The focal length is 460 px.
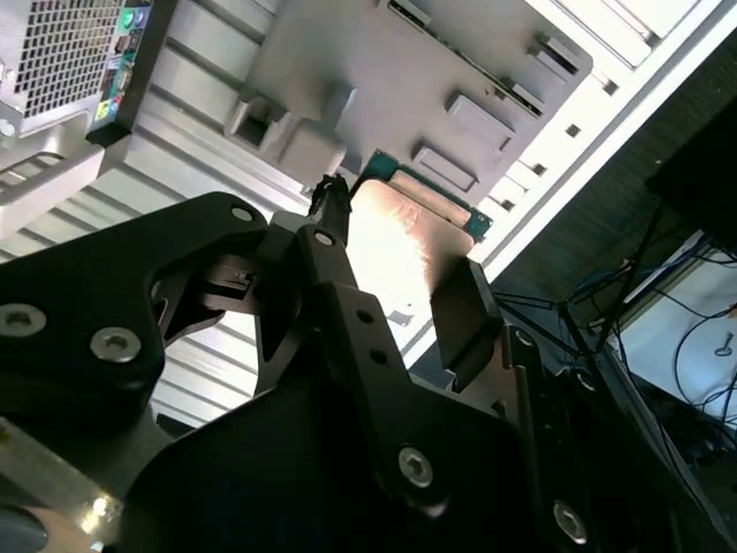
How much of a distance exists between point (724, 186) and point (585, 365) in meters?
0.53

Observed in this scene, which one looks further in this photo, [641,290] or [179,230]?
[641,290]

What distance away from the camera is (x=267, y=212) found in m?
0.42

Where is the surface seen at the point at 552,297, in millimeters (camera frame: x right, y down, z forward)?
(600, 81, 1476)

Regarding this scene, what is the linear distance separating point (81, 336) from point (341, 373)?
0.04 metres

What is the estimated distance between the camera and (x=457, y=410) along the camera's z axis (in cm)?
8.7

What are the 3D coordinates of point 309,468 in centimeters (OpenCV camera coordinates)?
(-0.8, 2.8, 6.6)

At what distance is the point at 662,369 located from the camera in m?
1.43

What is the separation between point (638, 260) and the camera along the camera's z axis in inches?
48.25

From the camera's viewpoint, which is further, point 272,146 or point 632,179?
point 632,179

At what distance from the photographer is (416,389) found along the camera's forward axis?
79mm

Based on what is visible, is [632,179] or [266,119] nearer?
[266,119]

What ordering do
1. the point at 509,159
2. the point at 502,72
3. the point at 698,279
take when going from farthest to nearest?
the point at 698,279
the point at 509,159
the point at 502,72

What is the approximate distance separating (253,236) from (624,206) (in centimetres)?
142.2

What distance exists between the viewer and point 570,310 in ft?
4.54

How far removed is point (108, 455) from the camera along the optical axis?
6.2cm

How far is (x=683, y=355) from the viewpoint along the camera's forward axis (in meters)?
1.40

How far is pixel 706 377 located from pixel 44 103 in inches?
70.88

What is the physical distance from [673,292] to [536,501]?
1.46m

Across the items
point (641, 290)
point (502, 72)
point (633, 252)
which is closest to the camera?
point (502, 72)

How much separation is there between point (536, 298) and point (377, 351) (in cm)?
135.3

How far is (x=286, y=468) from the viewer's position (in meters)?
0.06

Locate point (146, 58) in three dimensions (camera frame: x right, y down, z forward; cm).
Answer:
(-16.4, -16.0, 33.6)
